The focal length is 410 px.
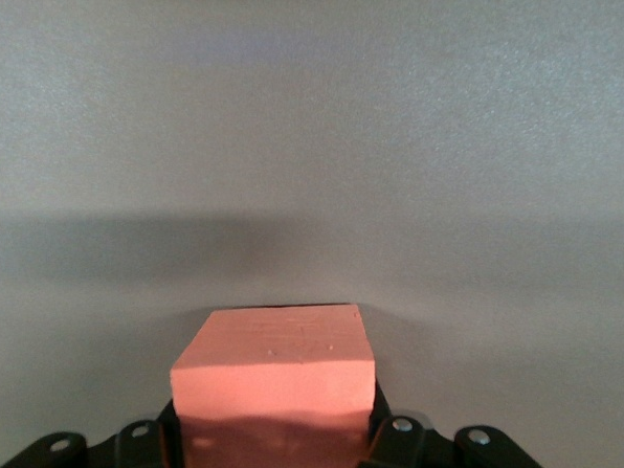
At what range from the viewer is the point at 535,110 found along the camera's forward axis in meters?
0.162

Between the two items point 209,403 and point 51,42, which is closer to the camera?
point 209,403

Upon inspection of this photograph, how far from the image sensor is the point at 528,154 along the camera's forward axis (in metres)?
0.165

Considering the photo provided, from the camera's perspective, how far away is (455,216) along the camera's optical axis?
17.1 cm

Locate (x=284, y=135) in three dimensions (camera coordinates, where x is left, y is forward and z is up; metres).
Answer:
(0.012, 0.171, 0.041)

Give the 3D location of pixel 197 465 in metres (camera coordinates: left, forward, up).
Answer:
(0.034, 0.119, -0.069)

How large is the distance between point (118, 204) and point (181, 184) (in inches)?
1.23

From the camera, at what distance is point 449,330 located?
0.180m

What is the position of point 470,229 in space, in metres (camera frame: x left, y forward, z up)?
(-0.067, 0.172, 0.002)

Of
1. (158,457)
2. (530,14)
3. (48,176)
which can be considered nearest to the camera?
(158,457)

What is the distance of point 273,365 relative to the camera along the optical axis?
113 mm

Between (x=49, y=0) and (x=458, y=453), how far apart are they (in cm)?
22.4

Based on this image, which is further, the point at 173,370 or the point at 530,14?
the point at 530,14

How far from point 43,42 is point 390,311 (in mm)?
190

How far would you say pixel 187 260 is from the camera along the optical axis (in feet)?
0.600

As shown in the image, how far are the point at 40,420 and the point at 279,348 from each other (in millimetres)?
162

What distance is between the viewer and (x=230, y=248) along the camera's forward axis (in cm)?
18.1

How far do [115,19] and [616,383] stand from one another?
26.8cm

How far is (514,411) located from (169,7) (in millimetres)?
232

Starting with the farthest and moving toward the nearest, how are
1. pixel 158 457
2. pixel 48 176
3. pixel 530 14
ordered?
pixel 48 176, pixel 530 14, pixel 158 457

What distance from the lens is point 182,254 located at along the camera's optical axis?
18.3cm

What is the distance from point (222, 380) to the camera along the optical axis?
11.4cm
